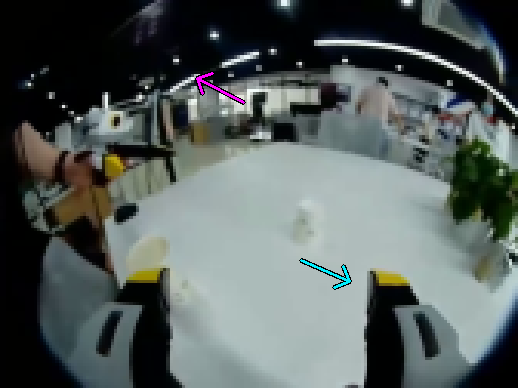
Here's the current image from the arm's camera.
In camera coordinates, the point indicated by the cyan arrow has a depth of 24.1 centimeters.
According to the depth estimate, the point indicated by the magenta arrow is 486.7 centimeters from the camera.
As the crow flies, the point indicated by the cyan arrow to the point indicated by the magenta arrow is 673.0 centimeters.
